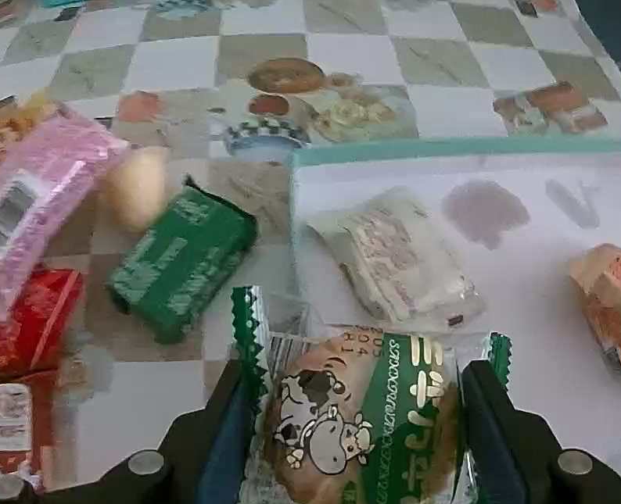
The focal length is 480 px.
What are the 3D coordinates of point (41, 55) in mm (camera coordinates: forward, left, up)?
(328, 225, 160)

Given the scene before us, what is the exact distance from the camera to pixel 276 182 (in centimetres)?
27.4

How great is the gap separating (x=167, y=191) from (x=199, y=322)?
0.082m

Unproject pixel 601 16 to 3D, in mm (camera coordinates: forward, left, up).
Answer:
(402, -308, 257)

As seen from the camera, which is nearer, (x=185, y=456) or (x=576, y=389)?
(x=185, y=456)

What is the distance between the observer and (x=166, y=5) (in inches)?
14.10

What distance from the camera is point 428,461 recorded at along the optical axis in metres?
0.096

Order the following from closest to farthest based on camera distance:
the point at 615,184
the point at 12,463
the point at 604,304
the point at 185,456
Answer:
the point at 185,456 → the point at 12,463 → the point at 604,304 → the point at 615,184

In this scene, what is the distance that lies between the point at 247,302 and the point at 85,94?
269mm

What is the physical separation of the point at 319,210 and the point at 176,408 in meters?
0.127

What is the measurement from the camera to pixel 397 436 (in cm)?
9.7

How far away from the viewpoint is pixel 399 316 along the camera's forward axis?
0.702 feet

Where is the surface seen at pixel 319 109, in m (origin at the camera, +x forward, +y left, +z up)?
(0.303, -0.005, 0.093)

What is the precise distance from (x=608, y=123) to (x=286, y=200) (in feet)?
0.863

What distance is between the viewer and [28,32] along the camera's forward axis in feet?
1.130

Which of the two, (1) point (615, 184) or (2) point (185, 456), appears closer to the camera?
(2) point (185, 456)

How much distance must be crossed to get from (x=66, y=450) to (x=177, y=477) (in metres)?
0.168

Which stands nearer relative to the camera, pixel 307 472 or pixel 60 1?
pixel 307 472

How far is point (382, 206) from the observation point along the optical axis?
254 mm

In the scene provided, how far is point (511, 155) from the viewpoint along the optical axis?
27.3cm

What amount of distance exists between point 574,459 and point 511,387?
0.535 ft

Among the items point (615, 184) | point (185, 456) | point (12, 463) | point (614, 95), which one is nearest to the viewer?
point (185, 456)

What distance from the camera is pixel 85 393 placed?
0.212 metres
